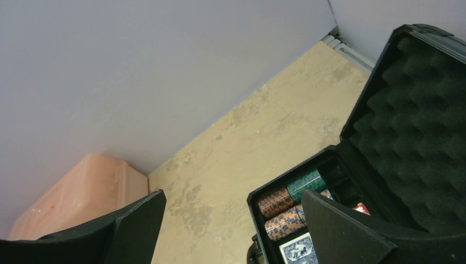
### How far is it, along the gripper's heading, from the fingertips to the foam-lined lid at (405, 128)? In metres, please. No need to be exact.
Around 0.16 metres to go.

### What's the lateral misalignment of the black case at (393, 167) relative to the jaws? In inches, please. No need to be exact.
About 9 inches to the right.

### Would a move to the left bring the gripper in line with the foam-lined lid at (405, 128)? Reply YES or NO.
NO

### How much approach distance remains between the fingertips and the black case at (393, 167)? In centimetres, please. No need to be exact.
Around 14 centimetres to go.

